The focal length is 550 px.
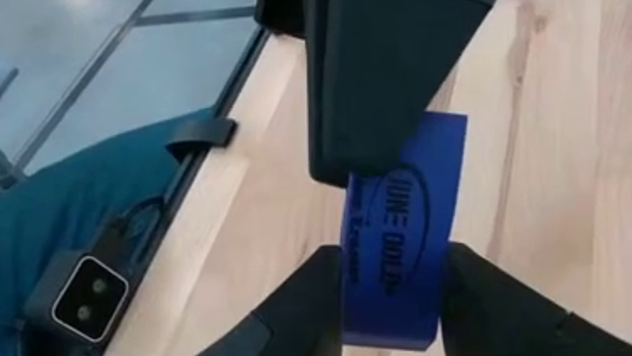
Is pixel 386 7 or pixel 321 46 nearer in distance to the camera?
pixel 386 7

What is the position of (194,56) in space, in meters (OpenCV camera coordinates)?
(-0.475, -0.477, 2.155)

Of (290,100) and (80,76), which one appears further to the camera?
(80,76)

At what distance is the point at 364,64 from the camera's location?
96 millimetres

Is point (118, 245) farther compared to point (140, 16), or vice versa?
point (140, 16)

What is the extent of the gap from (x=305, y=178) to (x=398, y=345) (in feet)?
0.912

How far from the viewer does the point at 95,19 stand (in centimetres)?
264.9

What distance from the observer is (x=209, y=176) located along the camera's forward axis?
16.47 inches

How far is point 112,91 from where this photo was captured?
2.189 metres

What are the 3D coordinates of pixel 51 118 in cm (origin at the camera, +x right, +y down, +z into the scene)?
(-106.8, -23.9, 223.2)

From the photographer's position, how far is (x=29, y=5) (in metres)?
3.024

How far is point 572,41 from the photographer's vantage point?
0.370 meters

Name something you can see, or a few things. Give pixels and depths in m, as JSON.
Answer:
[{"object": "blue eraser", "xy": [395, 230], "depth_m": 0.099}]

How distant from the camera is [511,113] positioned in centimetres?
35.0

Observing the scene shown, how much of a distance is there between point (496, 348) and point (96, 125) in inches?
86.29

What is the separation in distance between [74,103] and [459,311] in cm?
238.9

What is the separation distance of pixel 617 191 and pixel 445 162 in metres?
0.241

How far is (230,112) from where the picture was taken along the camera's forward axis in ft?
1.500
